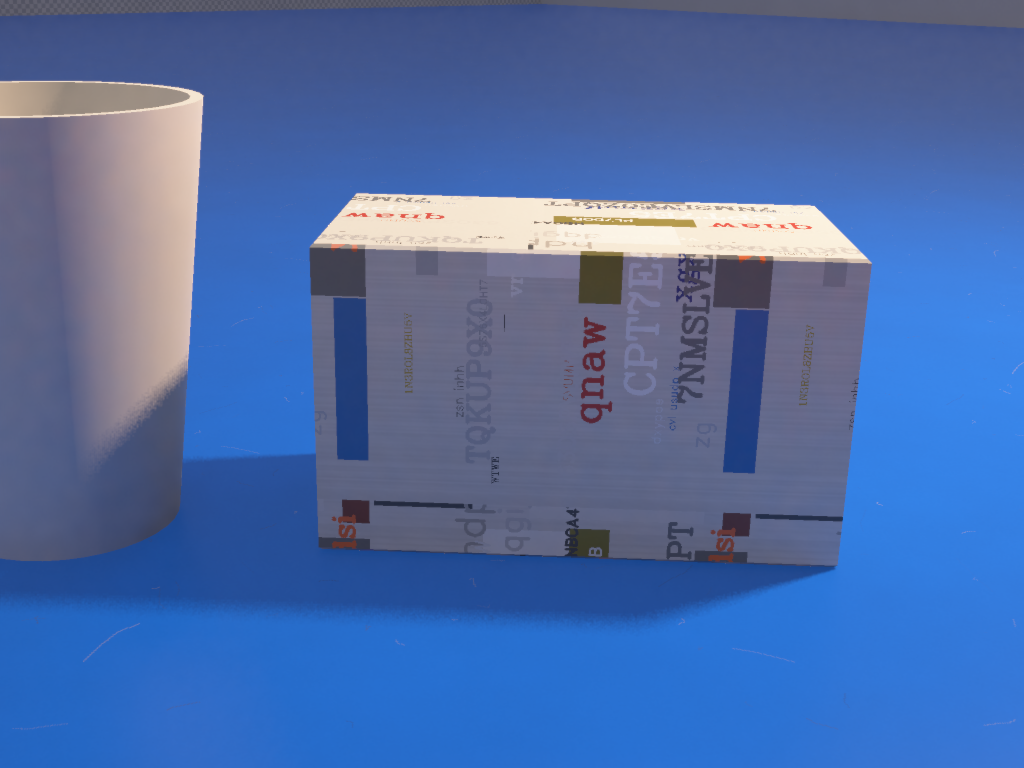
<question>Please compute the straight-line distance between the box at pixel (585, 378) and the spot at pixel (154, 93).</question>
<answer>133 mm.</answer>
<question>the depth at the box at pixel (585, 378)?</question>
<answer>293 mm.</answer>
<question>From the camera, how far is the spot at pixel (741, 553)?</question>
<answer>306 mm.</answer>
<question>Going by depth from the camera, is the spot at pixel (999, 576) the nearer one relative to the spot at pixel (709, 170)? (yes/no)</question>
<answer>Yes.</answer>
